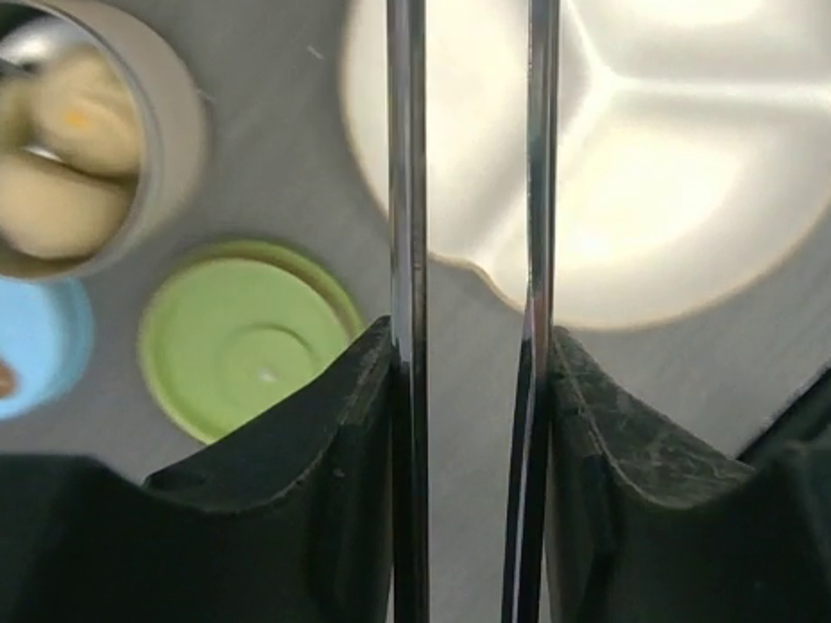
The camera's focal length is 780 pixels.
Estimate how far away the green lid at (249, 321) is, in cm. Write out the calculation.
Real span: about 10.6 cm
Edge pixels: (155, 396), (317, 269)
Span in pixels = sqrt((317 - 155)^2 + (396 - 269)^2) = 206 px
Distance from the camera = focal length * real span / span in pixels = 780 * 10.6 / 206 = 40.1 cm
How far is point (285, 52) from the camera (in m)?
0.352
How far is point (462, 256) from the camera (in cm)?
33.8
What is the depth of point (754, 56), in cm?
31.6
